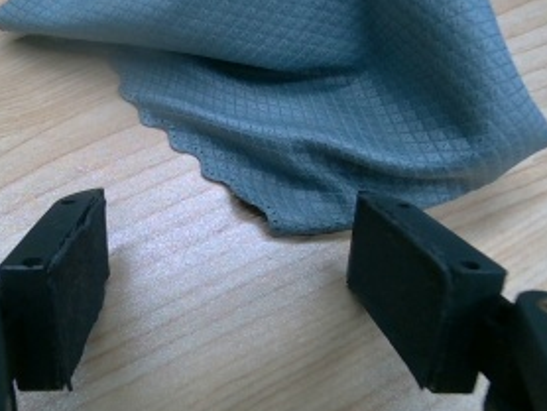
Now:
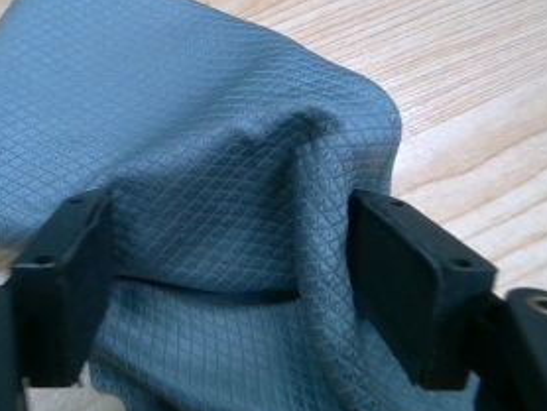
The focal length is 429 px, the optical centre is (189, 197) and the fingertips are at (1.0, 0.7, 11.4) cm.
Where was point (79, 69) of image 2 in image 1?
out of view
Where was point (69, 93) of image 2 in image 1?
out of view
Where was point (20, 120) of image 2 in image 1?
out of view
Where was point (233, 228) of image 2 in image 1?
[299, 6]
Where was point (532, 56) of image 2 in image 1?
out of view
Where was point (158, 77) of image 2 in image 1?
out of view
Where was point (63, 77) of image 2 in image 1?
out of view
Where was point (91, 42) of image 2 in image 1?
out of view
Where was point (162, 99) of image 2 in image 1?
out of view
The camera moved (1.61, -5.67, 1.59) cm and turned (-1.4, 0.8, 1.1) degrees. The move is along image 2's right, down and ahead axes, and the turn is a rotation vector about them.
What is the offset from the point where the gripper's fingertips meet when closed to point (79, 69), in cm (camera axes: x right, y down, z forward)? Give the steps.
In image 1: out of view, so can't triangulate
Depth ≈ 13.7 cm
Right of the camera = (x − centre x) × depth ÷ focal length = (79 − 189) × 13.7 ÷ 429 = -3.5 cm
Down from the camera = (y − centre y) × depth ÷ focal length = (69 − 197) × 13.7 ÷ 429 = -4.1 cm
From the fingertips = (right, down, depth) − fingertips = (-3.5, -4.1, 13.7) − (1.0, 0.7, 11.4) = (-4.5, -4.8, 2.3) cm
Between the fingers? no
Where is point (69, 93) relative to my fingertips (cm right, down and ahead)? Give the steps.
In image 1: out of view, so can't triangulate
Depth ≈ 13.0 cm
Right of the camera = (x − centre x) × depth ÷ focal length = (69 − 189) × 13.0 ÷ 429 = -3.6 cm
Down from the camera = (y − centre y) × depth ÷ focal length = (93 − 197) × 13.0 ÷ 429 = -3.2 cm
From the fingertips = (right, down, depth) − fingertips = (-3.6, -3.2, 13.0) − (1.0, 0.7, 11.4) = (-4.6, -3.9, 1.6) cm
Between the fingers? no
